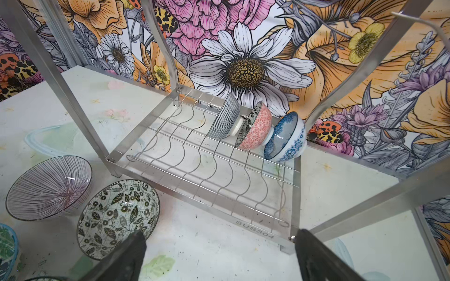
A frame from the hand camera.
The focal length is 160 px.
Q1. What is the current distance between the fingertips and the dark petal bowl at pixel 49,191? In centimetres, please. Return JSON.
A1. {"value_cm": 38.0}

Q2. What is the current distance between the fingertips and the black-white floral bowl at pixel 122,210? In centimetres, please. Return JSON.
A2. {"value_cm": 27.9}

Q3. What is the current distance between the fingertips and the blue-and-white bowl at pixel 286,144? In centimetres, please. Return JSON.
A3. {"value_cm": 25.7}

